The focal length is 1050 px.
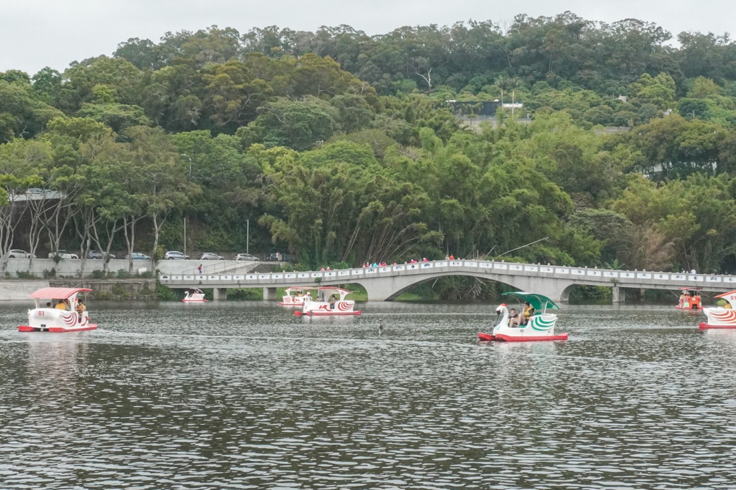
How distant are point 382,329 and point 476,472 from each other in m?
38.3

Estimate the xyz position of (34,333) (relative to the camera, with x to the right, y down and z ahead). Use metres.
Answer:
(-18.14, 4.79, 56.50)

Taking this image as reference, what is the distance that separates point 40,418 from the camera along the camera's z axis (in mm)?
27490

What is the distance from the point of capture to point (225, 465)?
21.8m

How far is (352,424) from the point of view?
26.9 m

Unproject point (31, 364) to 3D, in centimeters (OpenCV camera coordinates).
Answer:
(-1318, 467, 4066)

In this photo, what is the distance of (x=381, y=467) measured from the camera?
21.7m

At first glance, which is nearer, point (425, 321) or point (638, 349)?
point (638, 349)

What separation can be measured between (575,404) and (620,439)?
18.7 ft

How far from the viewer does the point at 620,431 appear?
26.4 m

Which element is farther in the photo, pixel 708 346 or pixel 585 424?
pixel 708 346

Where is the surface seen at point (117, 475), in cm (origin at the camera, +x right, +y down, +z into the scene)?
(-499, 460, 2073)

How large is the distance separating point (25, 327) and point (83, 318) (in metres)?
3.66

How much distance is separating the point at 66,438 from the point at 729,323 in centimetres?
4942

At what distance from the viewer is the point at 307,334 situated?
56708 mm

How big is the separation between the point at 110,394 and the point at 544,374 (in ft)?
51.3

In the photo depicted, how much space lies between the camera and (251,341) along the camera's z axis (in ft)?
170

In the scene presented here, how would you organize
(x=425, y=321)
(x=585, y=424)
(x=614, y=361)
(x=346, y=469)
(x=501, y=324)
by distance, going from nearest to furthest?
(x=346, y=469)
(x=585, y=424)
(x=614, y=361)
(x=501, y=324)
(x=425, y=321)

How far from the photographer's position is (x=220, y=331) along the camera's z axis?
2296 inches

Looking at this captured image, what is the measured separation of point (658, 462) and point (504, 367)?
18.3 metres

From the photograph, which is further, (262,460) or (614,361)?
(614,361)

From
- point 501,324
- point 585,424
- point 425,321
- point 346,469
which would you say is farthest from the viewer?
point 425,321

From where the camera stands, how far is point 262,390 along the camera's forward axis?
3322cm
